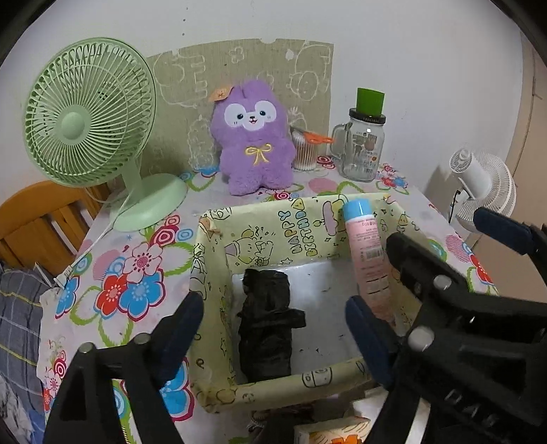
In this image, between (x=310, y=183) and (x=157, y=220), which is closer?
(x=157, y=220)

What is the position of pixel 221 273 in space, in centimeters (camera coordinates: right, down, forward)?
(-4.8, 4.6, 18.9)

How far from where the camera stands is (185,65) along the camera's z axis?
12.56 inches

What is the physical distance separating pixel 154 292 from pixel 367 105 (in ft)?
1.467

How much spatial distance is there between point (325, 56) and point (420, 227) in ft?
1.291

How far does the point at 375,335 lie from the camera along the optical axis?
6.7cm

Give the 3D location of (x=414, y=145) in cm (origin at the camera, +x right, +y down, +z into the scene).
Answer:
(43.1, -24.4, 53.5)

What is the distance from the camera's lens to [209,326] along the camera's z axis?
0.399 ft

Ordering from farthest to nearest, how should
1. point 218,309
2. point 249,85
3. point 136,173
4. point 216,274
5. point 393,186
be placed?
point 393,186 > point 249,85 > point 136,173 > point 216,274 > point 218,309

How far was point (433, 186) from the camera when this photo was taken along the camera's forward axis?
2.168 ft

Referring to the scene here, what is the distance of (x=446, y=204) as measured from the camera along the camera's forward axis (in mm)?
748

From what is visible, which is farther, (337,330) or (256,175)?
(256,175)

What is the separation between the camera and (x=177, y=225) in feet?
1.075

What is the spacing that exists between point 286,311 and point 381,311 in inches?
3.50

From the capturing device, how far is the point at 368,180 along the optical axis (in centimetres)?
40.9

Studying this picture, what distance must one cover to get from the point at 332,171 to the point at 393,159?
27.4 cm

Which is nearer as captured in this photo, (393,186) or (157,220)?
(157,220)

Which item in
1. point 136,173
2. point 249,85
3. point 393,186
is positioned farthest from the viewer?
point 393,186

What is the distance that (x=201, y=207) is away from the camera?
1.181 feet

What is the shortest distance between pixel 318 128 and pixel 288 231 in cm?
35.9

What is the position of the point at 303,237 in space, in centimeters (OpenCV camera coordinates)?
(3.0, 1.5, 21.9)

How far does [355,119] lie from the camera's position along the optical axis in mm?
343

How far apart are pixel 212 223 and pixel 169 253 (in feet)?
0.461
